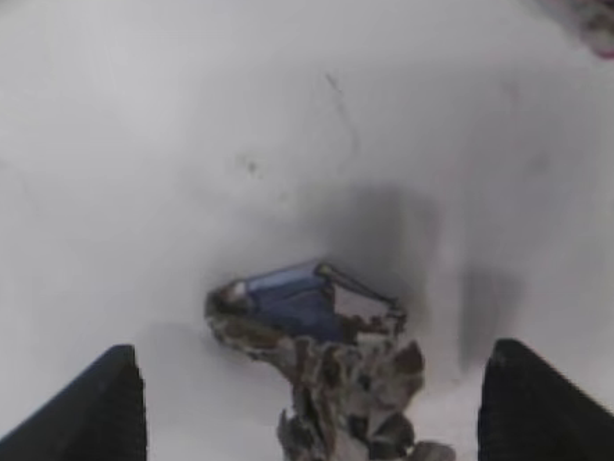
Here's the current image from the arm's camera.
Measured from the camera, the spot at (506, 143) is 11.4 cm away.
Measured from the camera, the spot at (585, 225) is 11.9 cm away.
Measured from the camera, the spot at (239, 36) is 10.9 cm away.
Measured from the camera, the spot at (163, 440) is 14.5 cm away.
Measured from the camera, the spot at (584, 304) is 12.6 cm away.
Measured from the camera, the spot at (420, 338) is 13.1 cm away.
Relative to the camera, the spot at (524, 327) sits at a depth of 12.8 cm.
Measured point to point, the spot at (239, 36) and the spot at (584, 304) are 7.8 cm apart.
